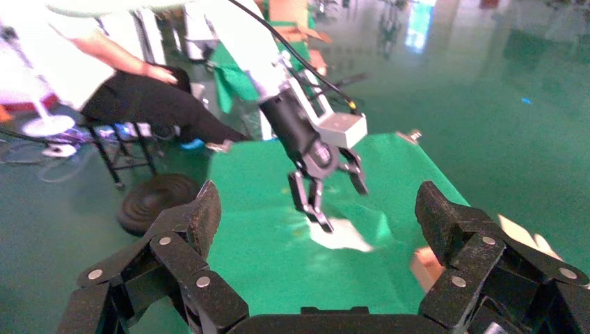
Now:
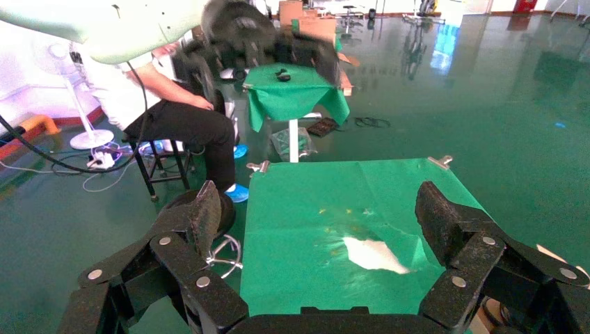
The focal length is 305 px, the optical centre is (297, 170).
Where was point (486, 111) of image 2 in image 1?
[458, 89]
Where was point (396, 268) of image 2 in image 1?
[360, 246]
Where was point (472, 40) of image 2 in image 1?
[445, 19]
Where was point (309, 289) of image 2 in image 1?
[268, 272]
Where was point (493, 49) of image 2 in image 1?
[466, 28]
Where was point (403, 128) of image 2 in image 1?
[377, 107]
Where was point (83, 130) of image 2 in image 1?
[37, 116]
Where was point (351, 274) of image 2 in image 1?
[313, 254]
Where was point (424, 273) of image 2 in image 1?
[389, 250]
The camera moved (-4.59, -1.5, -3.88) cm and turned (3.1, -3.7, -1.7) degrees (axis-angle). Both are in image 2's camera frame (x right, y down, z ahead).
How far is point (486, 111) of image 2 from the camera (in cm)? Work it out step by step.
Match in image 1: (458, 89)
Lens distortion: small
Without the rotation = (458, 89) rotated by (-3.1, 3.7, 1.7) degrees = (484, 109)
Shift in x = 484 - 486 = -2 px, too small to triangulate
Depth ≈ 269.3 cm
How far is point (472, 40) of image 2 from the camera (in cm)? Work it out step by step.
Match in image 1: (445, 19)
Lens distortion: small
Without the rotation = (445, 19) rotated by (-3.1, 3.7, 1.7) degrees = (470, 39)
Shift in x = 470 - 472 = -2 px, too small to triangulate
Depth ≈ 467.9 cm
